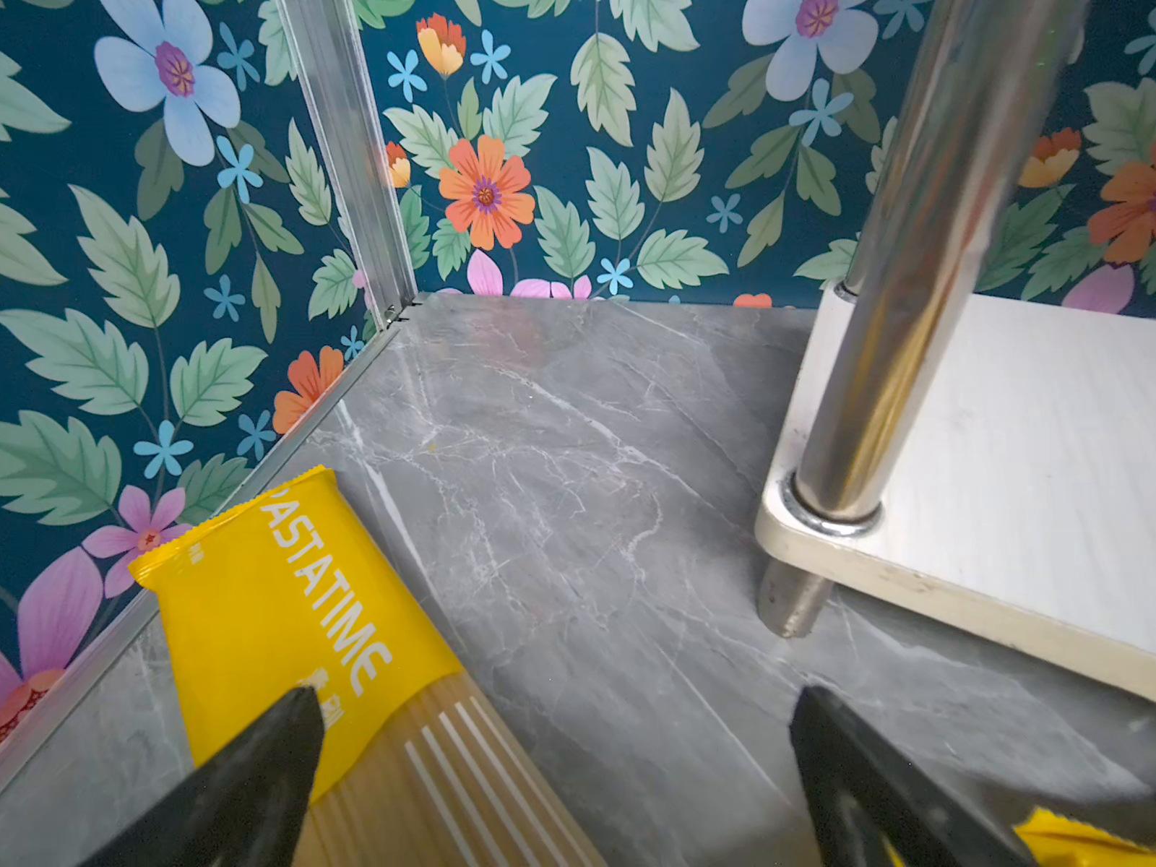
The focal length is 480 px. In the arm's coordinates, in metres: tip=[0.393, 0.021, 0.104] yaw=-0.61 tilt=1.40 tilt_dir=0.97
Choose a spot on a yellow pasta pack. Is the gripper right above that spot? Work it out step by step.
Yellow pasta pack: pixel (287, 606)
Spot straight below the gripper: (567, 830)
Offset right in the picture ≈ -0.109 m
Offset up in the picture ≈ 0.072 m
Picture right, in the arm's axes = (cos(yaw), sin(yaw)) = (cos(-0.61), sin(-0.61)) = (0.820, -0.573)
Picture up, in the arm's axes = (-sin(yaw), cos(yaw)) = (0.573, 0.820)
Move = offset right · picture right + offset up · picture up = -0.109 · (0.820, -0.573) + 0.072 · (0.573, 0.820) = (-0.048, 0.121) m
Target = tip + move = (0.393, 0.021) + (-0.048, 0.121) = (0.345, 0.142) m
Length of the move = √((-0.048)² + 0.121²) = 0.130 m
Lined up (within 0.02 m)? 0.130 ≥ 0.02, so no
